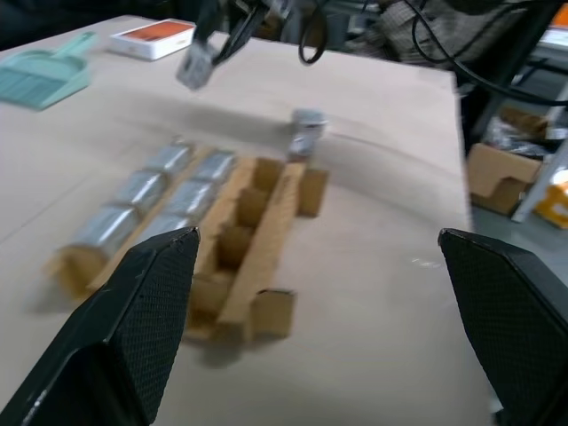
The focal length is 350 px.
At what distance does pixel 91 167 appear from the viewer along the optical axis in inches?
14.43

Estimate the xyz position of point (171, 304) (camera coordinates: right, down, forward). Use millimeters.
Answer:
(-27, 20, 80)

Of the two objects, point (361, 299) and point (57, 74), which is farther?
point (57, 74)

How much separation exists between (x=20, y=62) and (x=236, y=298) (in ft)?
1.833

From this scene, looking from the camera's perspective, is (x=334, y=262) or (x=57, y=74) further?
(x=57, y=74)

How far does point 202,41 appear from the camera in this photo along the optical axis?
335 mm

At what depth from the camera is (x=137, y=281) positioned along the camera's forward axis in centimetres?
6.6

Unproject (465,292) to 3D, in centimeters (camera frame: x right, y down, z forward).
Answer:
(4.6, 1.9, 8.9)

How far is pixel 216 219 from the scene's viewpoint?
0.863 feet

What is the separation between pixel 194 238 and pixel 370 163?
346mm

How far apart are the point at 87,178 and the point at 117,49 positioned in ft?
1.335

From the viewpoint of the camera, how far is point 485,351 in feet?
0.256

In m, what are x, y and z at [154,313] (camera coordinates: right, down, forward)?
(-0.027, 0.020, 0.070)

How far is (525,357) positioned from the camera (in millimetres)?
65

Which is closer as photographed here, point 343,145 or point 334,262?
point 334,262

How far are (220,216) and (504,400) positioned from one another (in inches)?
8.69

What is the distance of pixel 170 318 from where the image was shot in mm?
79

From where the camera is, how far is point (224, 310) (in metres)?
0.207

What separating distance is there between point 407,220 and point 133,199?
0.250 m

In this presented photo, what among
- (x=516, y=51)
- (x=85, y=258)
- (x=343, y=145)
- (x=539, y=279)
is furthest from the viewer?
(x=516, y=51)

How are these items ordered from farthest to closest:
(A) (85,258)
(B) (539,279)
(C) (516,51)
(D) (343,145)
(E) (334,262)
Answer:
(C) (516,51)
(D) (343,145)
(E) (334,262)
(A) (85,258)
(B) (539,279)

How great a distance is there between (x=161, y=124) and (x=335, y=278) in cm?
30.9

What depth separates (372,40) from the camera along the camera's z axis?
38.18 inches
